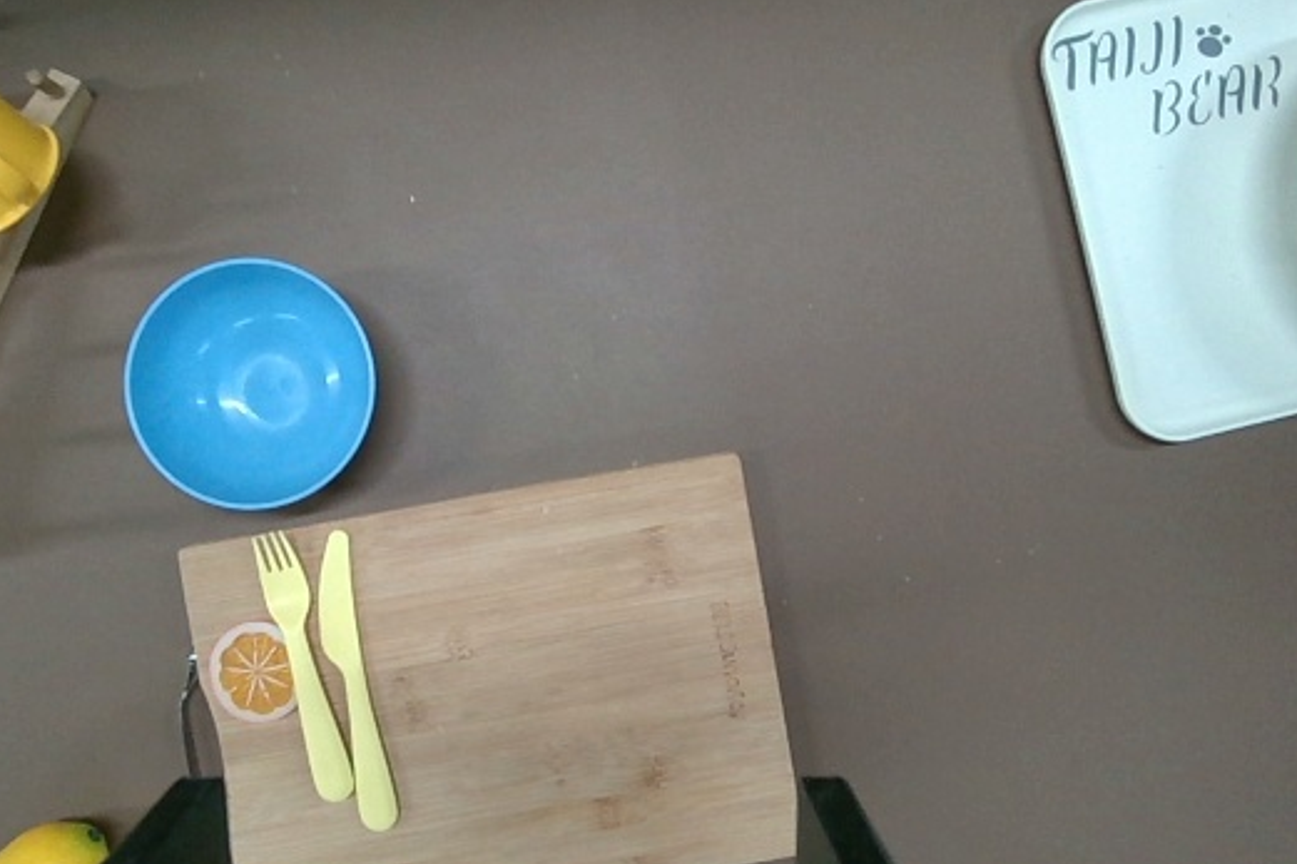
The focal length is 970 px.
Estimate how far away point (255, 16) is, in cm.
56.8
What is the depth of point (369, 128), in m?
0.569
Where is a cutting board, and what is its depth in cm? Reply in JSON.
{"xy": [568, 698], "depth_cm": 55.5}
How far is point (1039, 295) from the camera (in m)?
0.572
